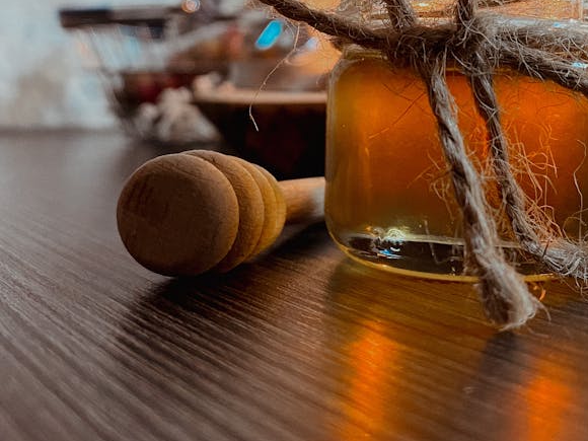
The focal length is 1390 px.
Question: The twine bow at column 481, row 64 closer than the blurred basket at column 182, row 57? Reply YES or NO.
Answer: YES

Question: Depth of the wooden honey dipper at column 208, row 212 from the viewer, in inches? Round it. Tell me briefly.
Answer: The camera is 10 in from the wooden honey dipper at column 208, row 212.

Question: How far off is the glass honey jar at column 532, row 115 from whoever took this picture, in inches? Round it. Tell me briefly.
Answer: 10 in, roughly.

